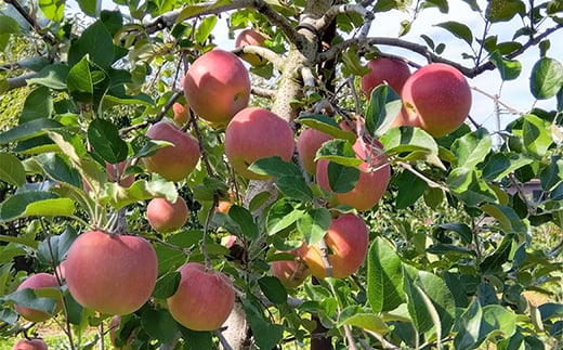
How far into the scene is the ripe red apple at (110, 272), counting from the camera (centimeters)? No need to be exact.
90
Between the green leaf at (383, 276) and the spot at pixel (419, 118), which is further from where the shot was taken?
spot at pixel (419, 118)
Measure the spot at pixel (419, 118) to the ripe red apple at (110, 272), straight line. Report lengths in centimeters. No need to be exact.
42
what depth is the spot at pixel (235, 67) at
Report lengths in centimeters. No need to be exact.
114
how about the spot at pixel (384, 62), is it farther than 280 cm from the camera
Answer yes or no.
No
